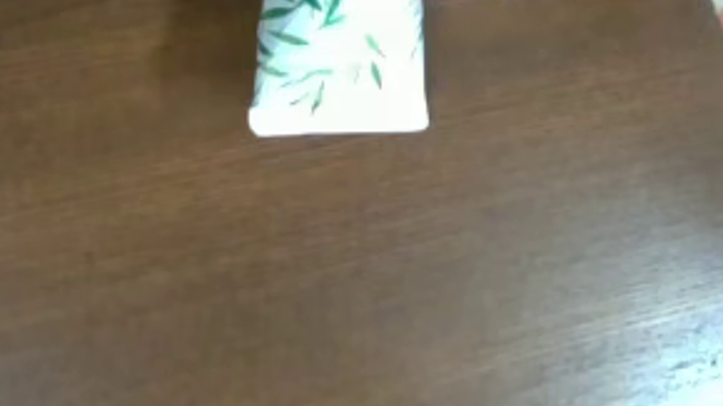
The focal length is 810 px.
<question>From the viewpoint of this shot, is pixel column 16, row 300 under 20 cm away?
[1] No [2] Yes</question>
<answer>[1]</answer>
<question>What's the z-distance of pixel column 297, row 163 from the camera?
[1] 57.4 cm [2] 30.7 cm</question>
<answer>[2]</answer>
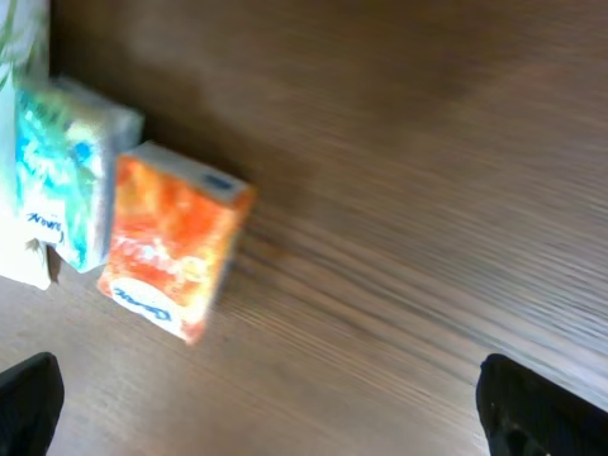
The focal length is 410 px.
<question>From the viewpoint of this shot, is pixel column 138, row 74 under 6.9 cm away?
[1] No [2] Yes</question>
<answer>[1]</answer>
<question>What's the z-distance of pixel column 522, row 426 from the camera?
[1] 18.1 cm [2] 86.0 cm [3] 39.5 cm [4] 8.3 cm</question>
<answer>[4]</answer>
